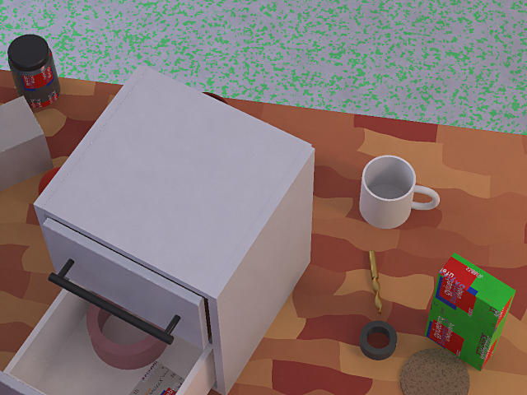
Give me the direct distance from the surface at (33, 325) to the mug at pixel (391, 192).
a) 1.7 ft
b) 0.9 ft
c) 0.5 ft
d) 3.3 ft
a) 1.7 ft
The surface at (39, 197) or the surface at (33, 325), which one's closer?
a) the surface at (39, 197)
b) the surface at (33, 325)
a) the surface at (39, 197)
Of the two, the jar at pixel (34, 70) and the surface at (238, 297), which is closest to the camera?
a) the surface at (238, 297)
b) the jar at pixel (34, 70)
a) the surface at (238, 297)
